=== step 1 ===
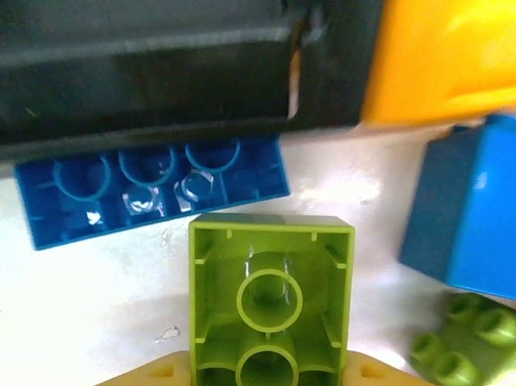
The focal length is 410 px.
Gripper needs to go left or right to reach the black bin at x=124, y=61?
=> left
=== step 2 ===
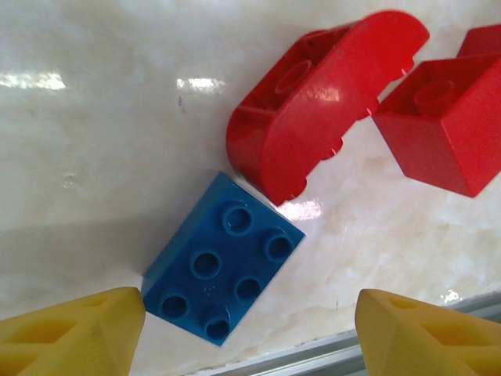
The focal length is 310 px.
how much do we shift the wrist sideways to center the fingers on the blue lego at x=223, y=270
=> 0.8 cm to the left
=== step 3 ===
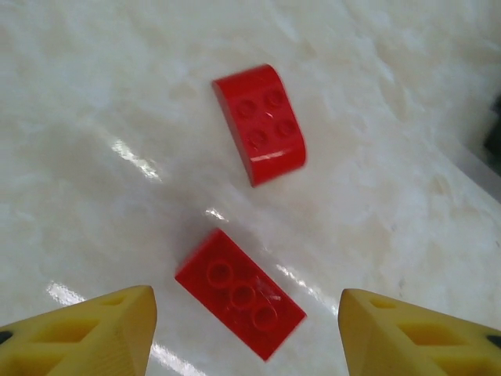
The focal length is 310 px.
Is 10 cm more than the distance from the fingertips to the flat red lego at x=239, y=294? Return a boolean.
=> true
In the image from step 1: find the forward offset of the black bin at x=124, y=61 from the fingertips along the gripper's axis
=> about 1.2 cm
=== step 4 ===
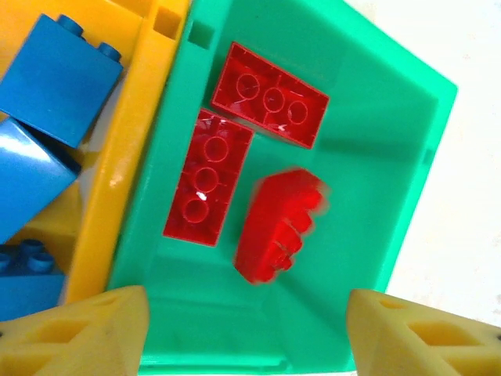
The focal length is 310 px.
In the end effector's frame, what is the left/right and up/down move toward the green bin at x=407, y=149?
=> 7.4 cm to the right, 2.7 cm up
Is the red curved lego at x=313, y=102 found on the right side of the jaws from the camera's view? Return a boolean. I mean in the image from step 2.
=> true
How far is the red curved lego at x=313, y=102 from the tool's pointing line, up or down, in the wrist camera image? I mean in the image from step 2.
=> 5.8 cm up
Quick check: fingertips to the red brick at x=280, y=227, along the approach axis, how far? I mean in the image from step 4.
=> about 5.9 cm
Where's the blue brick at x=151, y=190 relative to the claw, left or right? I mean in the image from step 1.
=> left
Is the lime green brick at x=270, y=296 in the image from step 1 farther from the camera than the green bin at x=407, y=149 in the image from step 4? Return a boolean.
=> false
